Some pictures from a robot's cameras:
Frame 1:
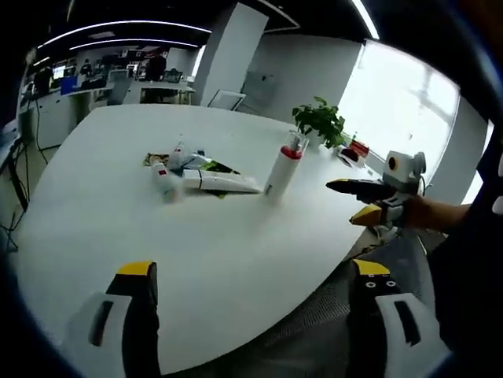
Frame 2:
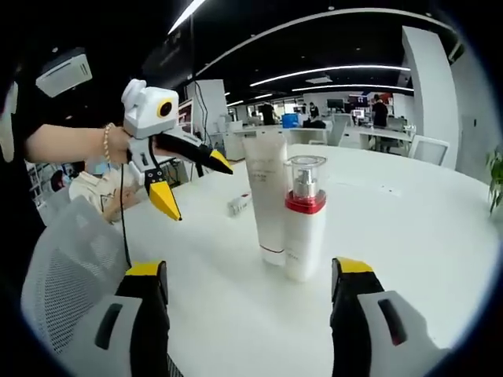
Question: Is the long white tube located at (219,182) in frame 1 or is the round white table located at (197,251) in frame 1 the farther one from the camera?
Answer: The long white tube

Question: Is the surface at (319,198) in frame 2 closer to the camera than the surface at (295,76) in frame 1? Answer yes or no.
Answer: Yes

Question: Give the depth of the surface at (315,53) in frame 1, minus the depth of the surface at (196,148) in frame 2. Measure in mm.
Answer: 1887 millimetres

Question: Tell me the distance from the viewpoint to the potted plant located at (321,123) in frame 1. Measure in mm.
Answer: 918 millimetres

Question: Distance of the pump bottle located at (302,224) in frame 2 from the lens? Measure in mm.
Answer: 159 millimetres

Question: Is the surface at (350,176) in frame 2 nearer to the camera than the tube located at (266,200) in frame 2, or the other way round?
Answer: The tube located at (266,200) in frame 2

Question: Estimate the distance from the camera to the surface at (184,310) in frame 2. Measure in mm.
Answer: 172 millimetres

